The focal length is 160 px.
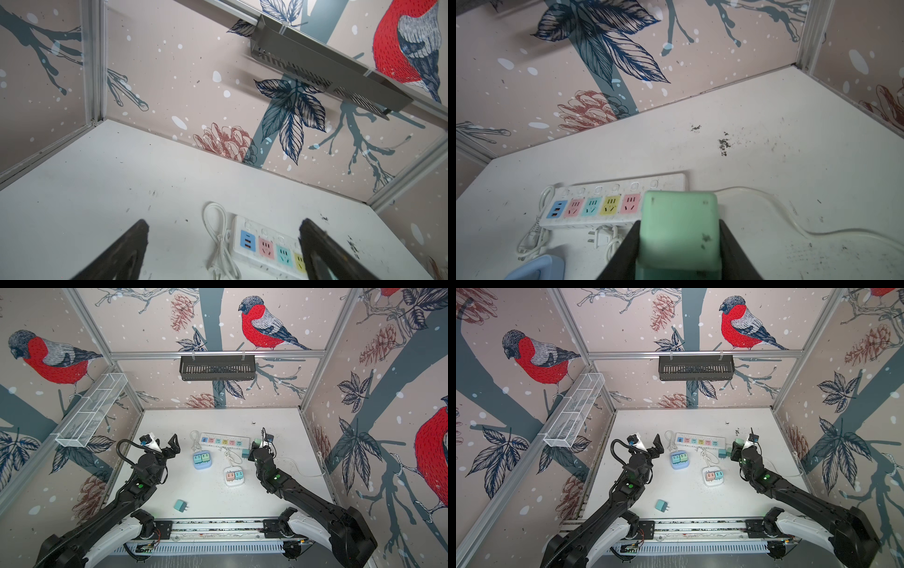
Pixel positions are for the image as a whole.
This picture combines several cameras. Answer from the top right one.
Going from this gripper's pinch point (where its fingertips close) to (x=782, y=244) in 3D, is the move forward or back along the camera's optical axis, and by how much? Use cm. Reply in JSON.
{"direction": "forward", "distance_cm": 12.4}

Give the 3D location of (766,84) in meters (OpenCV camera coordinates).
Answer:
(0.251, -0.143, 0.456)

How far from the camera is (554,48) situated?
0.436 meters

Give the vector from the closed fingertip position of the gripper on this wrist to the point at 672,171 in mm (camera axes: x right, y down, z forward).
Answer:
(-13, 20, 251)

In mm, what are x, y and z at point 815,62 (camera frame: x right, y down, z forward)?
(416, -214, 480)

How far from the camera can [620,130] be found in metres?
0.504

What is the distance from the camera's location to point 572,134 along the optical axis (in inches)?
22.04

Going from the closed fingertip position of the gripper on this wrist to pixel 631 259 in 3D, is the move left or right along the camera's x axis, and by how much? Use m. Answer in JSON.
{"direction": "left", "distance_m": 0.020}

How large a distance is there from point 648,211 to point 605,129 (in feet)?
1.656

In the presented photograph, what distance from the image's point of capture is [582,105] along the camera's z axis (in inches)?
21.56

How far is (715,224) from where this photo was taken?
0.079m

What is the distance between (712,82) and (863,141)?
0.382 m

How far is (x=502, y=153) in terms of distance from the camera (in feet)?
2.103

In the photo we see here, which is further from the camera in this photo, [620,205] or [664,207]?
[620,205]

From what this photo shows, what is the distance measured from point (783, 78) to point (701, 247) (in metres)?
0.524

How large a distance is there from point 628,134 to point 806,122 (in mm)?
450

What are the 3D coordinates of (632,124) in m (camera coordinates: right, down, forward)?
(-0.150, -0.039, 0.507)

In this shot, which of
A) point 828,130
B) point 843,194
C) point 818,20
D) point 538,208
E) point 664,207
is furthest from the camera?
point 818,20

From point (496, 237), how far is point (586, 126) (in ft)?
1.173

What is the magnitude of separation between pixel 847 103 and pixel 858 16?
17.5 centimetres

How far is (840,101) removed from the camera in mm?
348

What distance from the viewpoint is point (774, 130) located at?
34.6 cm

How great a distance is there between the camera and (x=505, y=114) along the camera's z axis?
0.540 m

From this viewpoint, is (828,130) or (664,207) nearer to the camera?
(664,207)

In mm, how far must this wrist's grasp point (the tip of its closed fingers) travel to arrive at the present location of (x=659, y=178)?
216

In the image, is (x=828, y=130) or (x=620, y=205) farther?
(x=828, y=130)

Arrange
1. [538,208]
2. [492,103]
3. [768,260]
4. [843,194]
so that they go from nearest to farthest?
1. [768,260]
2. [843,194]
3. [538,208]
4. [492,103]
